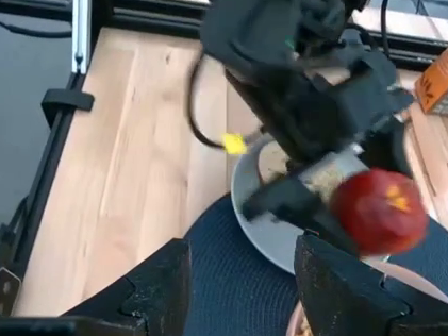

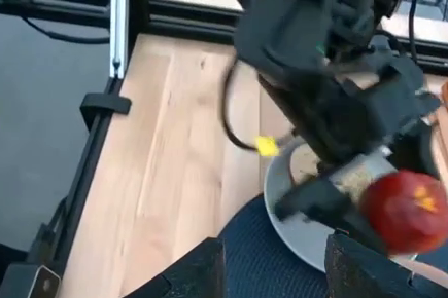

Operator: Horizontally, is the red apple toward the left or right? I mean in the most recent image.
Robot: right
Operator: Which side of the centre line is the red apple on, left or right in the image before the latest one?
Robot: right
